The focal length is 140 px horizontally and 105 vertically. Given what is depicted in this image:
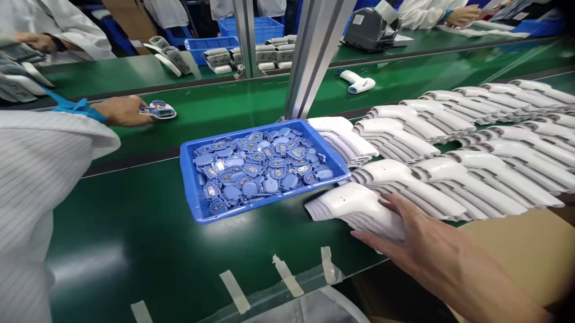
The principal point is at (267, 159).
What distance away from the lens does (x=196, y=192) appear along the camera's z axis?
20.5 centimetres

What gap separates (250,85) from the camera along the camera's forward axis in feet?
1.759

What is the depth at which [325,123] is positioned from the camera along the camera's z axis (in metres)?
0.290

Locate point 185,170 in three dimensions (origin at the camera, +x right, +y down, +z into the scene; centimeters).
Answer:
(-12.8, 2.2, 21.8)

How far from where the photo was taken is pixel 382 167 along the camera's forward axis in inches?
9.14

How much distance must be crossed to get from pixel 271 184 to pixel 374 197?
161 mm

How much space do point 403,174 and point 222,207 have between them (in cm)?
29.8

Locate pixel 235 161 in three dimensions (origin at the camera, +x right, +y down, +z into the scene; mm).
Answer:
(-56, 5, 239)

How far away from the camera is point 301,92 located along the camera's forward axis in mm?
237

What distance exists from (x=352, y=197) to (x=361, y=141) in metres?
0.141

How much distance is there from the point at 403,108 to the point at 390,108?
0.028 m

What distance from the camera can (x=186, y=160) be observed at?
22.8cm

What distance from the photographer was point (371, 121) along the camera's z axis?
11.46 inches

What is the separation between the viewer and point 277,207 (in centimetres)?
37.0

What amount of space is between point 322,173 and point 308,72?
0.672 ft

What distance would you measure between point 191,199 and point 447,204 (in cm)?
37.4

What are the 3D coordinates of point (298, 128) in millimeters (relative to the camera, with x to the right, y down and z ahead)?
(66, -90, 303)

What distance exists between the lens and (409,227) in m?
0.161
